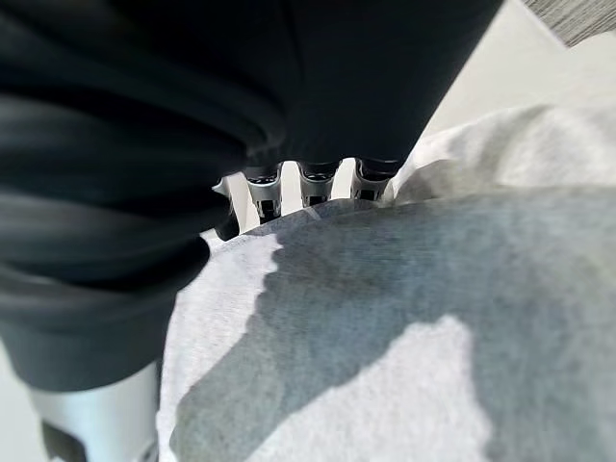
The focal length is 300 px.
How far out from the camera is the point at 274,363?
108 millimetres

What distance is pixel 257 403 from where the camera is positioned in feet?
0.339

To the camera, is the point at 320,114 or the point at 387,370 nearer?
the point at 320,114

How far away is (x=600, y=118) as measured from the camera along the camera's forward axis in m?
0.129

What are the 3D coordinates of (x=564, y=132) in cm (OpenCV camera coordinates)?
(12.1, -5.1, 13.5)

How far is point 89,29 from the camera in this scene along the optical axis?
3.5 centimetres

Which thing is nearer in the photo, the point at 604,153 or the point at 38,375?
the point at 38,375

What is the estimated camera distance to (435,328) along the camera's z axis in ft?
0.312

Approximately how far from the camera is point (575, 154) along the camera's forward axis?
12.7 centimetres

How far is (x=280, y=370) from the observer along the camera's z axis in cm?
10.6

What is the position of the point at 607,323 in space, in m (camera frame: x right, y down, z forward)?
(0.081, 0.020, 0.077)

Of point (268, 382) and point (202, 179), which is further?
point (268, 382)

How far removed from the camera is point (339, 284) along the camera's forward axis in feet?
0.386

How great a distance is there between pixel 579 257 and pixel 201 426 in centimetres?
13.3

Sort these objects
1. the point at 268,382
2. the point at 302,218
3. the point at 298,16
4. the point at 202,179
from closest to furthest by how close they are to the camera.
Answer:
the point at 298,16 < the point at 202,179 < the point at 268,382 < the point at 302,218

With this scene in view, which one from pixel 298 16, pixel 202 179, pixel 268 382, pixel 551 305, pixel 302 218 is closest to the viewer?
pixel 298 16

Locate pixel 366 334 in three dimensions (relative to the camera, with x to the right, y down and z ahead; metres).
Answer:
(0.025, 0.030, 0.102)

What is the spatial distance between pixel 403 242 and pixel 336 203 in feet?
0.117

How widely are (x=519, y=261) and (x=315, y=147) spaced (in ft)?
0.241

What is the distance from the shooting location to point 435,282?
0.104m

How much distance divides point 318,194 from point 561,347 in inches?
3.85
